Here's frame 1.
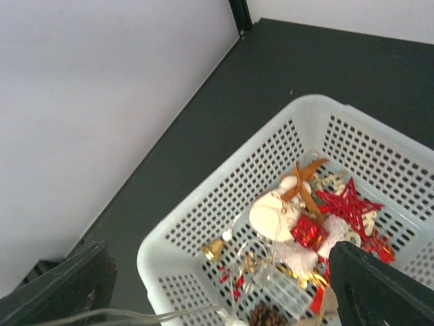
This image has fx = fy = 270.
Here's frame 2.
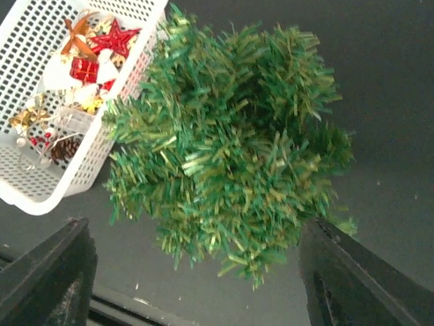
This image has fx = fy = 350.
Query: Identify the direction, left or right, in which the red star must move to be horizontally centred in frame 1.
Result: left
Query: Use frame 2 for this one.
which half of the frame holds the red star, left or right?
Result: left
